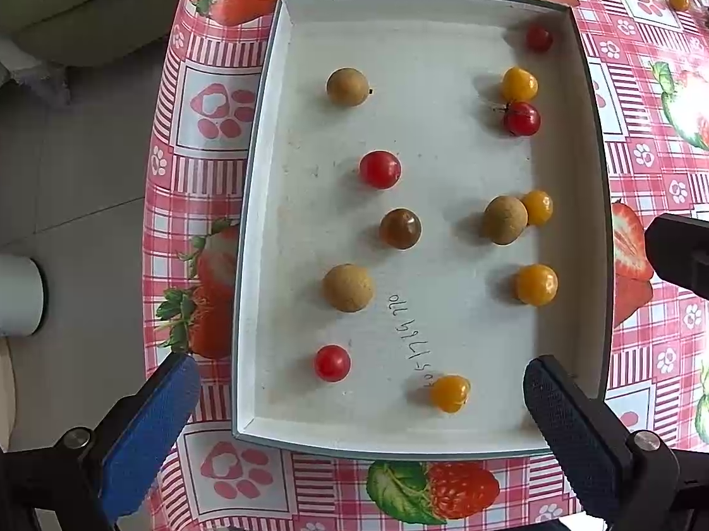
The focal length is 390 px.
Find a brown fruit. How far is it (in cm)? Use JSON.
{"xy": [399, 226], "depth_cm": 21.2}
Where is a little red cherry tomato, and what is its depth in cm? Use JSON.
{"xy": [378, 167], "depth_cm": 22.0}
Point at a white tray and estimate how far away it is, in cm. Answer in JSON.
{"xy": [435, 50], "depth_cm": 24.9}
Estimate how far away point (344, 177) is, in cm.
24.1
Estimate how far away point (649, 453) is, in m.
0.055
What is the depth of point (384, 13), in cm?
25.0
